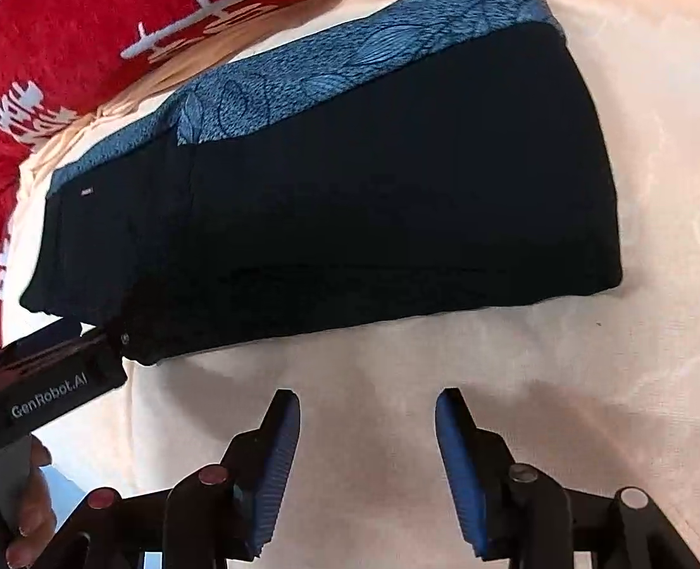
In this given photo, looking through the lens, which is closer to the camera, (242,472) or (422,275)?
(242,472)

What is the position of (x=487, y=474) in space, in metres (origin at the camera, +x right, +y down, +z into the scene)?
(0.031, 0.043, 0.078)

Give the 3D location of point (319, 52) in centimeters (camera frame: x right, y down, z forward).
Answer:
(-1.8, -12.3, 18.1)

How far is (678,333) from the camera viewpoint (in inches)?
4.66

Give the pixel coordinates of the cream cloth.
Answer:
(692, 313)

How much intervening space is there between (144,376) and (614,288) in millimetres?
316

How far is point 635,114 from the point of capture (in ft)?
0.439

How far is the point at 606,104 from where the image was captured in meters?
0.140

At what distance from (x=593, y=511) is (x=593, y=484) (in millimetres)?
83

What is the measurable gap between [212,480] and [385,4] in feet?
0.898

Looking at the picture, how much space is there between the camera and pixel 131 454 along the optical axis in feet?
0.929

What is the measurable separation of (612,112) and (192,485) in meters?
0.211

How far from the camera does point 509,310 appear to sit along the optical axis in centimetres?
15.1

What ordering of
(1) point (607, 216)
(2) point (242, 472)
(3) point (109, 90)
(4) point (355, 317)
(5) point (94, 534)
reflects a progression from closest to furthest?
(5) point (94, 534), (2) point (242, 472), (1) point (607, 216), (4) point (355, 317), (3) point (109, 90)

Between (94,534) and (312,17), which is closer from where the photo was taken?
(94,534)

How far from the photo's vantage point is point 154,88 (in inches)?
13.05

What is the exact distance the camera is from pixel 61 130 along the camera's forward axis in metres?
0.419

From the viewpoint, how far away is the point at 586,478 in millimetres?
126
